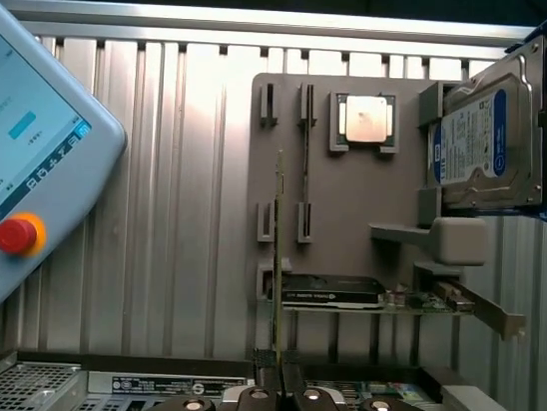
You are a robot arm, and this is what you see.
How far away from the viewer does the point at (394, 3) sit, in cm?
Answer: 128.3 centimeters
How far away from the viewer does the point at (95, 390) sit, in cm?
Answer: 34.3 centimeters
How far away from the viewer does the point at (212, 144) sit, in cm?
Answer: 37.7 centimeters
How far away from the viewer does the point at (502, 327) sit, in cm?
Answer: 26.3 centimeters
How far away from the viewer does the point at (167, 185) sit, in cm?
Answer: 37.4 centimeters
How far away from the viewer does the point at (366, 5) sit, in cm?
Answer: 127.4 centimeters
